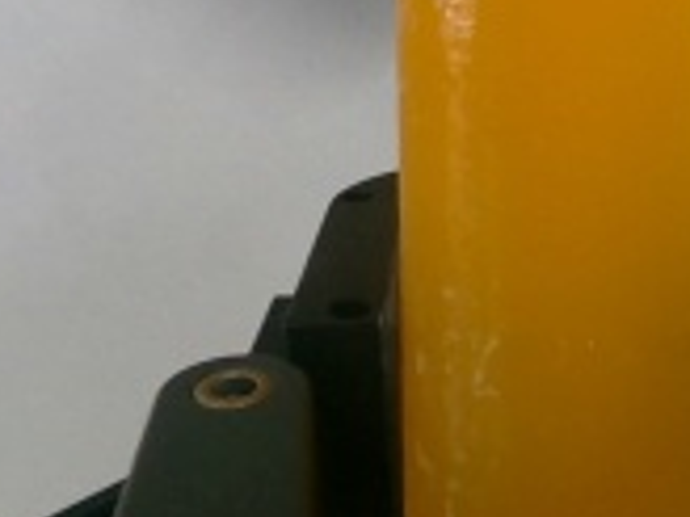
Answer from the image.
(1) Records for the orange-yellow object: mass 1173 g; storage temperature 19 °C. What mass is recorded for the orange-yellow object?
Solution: 1173 g
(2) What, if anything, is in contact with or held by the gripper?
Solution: The dark gripper parts appear to be against a smooth orange-yellow object.
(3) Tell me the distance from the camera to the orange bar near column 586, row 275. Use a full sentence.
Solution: Measured from the camera, the orange bar near column 586, row 275 is 7.3 centimeters away.
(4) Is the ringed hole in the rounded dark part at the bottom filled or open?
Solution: The ringed hole appears to be open, with a dark centre.
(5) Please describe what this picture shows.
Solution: The picture shows a close view of dark mechanical parts with holes beside a large, glossy orange-yellow object, against a plain pale grey background.
